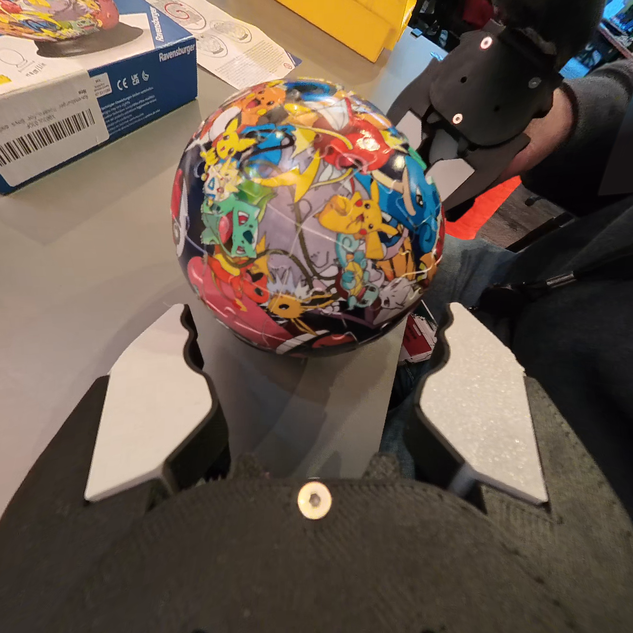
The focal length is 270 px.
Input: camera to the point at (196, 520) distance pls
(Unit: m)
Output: 0.047 meters
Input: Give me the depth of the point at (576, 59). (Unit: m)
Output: 2.961 meters
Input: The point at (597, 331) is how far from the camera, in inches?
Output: 6.8 inches
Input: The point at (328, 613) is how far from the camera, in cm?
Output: 3.7 centimeters
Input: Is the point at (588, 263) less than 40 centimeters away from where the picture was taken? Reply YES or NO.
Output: YES
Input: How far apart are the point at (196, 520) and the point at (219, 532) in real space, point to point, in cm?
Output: 0.5 centimeters
